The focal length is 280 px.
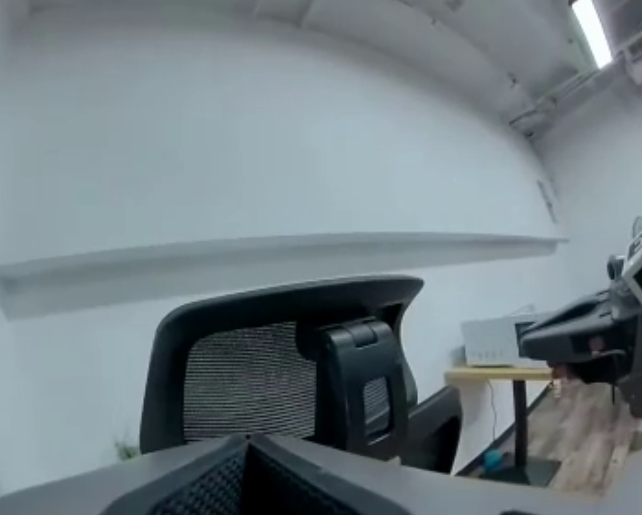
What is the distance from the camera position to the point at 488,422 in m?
1.747

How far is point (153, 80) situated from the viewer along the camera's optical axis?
107.3cm

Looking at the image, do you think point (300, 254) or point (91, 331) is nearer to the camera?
point (91, 331)

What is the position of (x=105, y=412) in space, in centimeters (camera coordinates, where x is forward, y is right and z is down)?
(68.2, -73.1, 54.6)

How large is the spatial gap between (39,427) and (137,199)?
93.4cm

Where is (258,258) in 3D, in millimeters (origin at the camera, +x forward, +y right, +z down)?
(1188, -268, 1)

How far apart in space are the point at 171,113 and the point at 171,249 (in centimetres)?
65.0

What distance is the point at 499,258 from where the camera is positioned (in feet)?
7.808

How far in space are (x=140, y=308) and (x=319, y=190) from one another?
94.5cm

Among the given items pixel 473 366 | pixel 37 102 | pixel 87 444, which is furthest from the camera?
pixel 473 366

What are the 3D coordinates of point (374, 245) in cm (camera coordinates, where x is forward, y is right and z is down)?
(157.2, 29.3, -6.7)

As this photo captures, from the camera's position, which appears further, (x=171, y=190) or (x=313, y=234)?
(x=313, y=234)

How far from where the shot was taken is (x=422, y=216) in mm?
1717

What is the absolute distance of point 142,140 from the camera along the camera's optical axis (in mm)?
951

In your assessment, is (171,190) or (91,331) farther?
(171,190)

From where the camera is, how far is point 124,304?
837mm

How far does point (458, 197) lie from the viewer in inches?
81.45

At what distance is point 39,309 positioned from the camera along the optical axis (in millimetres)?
655

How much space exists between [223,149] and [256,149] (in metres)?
0.157

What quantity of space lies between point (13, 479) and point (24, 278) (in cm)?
75.5

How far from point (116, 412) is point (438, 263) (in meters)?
1.926

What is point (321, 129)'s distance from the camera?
4.913ft

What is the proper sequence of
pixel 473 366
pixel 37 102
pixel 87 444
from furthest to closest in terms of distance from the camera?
1. pixel 473 366
2. pixel 37 102
3. pixel 87 444
